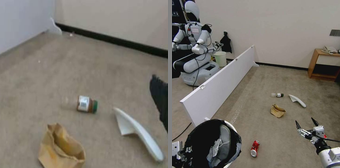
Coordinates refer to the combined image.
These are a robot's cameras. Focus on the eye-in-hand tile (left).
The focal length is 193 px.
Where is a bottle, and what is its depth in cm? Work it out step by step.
Position in the image: (84, 104)
Edges: (77, 103), (97, 106)
Span in the image = √((97 - 77)² + (106 - 103)²) = 20 px
Physical span ≈ 9.4 cm
Distance from the camera = focal length · physical span / span in the image = 193 · 9.4 / 20 = 90.7 cm
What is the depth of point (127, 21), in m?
1.648
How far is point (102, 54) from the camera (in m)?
1.518
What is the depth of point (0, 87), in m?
1.004
